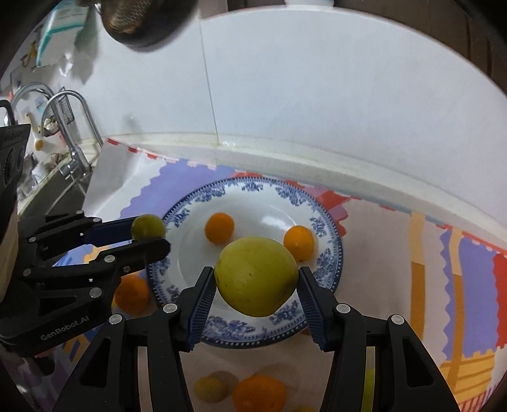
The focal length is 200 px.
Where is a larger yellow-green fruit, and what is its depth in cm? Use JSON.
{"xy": [256, 280], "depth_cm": 9.2}
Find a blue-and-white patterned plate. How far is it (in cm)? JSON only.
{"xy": [330, 253], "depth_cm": 19.2}
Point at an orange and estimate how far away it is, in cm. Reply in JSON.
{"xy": [131, 296], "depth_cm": 15.0}
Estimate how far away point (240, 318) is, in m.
0.16
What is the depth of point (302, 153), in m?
0.25
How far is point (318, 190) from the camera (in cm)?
25.5
